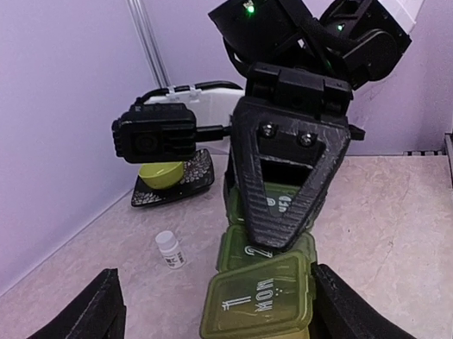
Say how far the tool tip is from the small white pill bottle. A rough figure will do. 37 centimetres
Relative to my gripper, is the containers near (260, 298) on the left or the right? right
